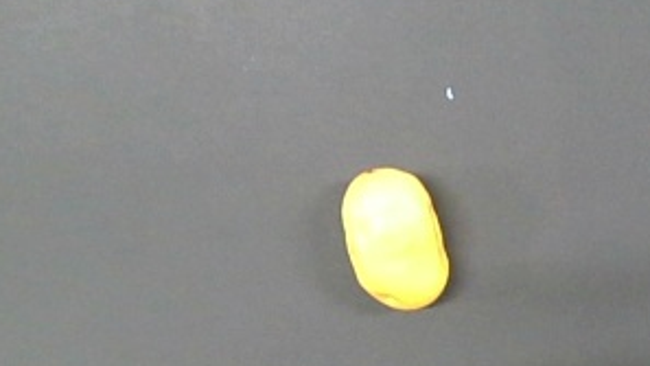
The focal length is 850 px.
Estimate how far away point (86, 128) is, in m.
0.543
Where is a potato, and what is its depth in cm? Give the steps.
Position in the image: (392, 242)
Edge pixels: (376, 167), (412, 311)
Apparent size = √((412 − 376)² + (311 − 167)²) = 148 px
Real size ≈ 9.2 cm
Distance from the camera = focal length × real size / apparent size = 850 × 9.2 / 148 = 52.8 cm
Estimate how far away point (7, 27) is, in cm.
52.7
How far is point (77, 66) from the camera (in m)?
0.533
